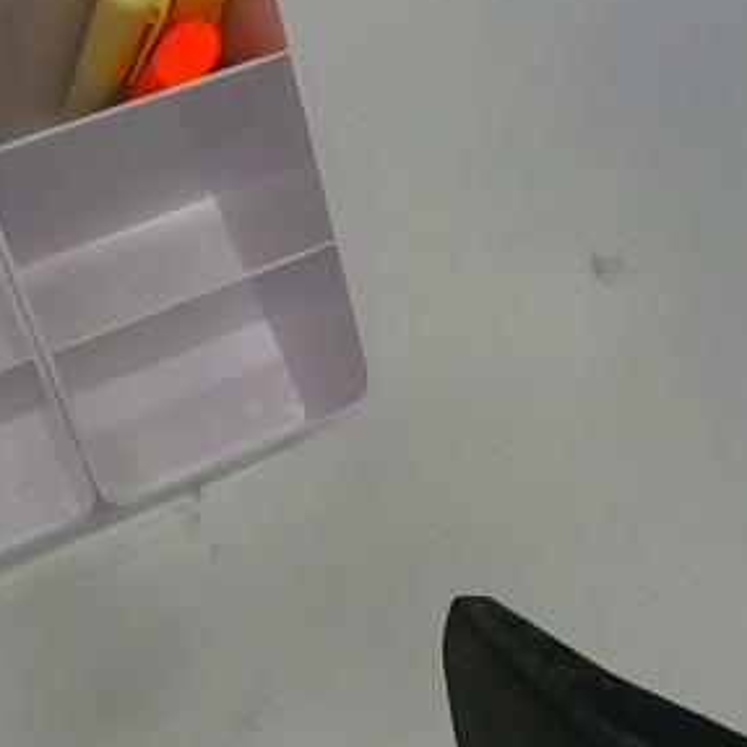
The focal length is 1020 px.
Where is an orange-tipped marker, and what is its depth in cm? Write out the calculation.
Pixel: (186, 53)
Opposite edges: (138, 76), (220, 35)
Size in the image = sqrt((220 - 138)**2 + (76 - 35)**2) = 92 px
Real size ~ 2.6 cm
Depth = focal length * real size / size in the image = 1020 * 2.6 / 92 = 28.8 cm
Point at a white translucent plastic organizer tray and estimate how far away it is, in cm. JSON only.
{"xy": [118, 279], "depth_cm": 38.2}
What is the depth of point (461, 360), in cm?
40.4
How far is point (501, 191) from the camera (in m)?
0.411
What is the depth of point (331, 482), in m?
0.392
